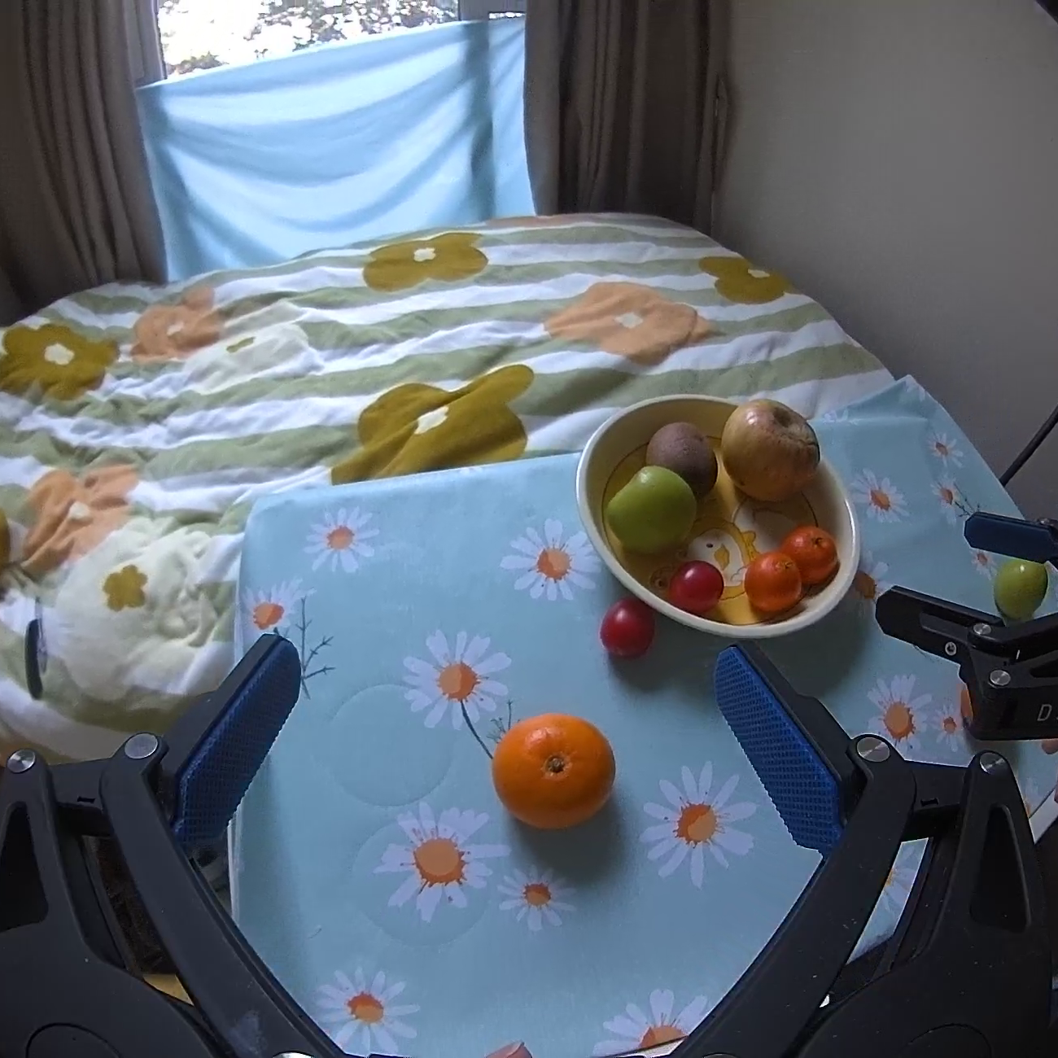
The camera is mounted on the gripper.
The distance from the flowered quilt seen at column 104, row 442 to the red fruit seen at column 628, row 622 is 91.0 cm.
The green fruit seen at column 651, row 512 has a width of 5.4 cm.
Seen from the camera, of the kiwi and the flowered quilt seen at column 104, row 442 the further one is the flowered quilt.
